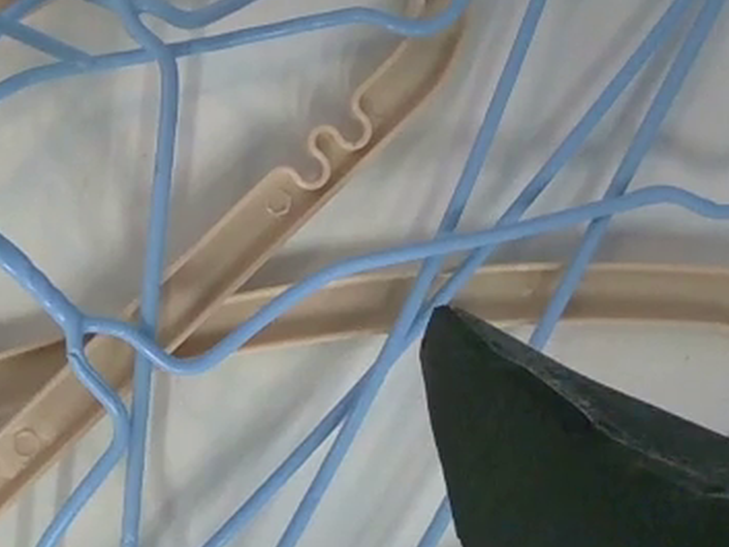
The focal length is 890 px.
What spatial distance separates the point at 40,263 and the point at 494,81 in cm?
12.8

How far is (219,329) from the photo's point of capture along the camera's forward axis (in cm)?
22.7

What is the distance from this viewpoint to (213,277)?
0.225m

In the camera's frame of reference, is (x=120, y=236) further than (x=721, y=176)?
No

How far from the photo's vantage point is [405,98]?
9.28 inches

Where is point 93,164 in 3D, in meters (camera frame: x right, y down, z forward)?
(-0.072, -0.029, 0.226)

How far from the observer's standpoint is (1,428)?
8.24 inches

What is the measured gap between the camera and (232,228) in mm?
226

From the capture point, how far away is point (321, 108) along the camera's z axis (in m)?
0.235

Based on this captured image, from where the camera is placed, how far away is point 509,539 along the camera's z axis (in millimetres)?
119

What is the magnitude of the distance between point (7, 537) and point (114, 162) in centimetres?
10.3

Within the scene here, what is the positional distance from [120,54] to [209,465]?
11.0cm

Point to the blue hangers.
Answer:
(85, 325)

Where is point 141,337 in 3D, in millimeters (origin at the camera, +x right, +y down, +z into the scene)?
(-54, 16, 212)

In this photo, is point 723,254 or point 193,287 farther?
point 723,254

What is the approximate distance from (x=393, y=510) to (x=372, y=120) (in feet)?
0.329

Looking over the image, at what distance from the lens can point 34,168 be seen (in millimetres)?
224

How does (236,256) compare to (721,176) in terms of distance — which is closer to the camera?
(236,256)
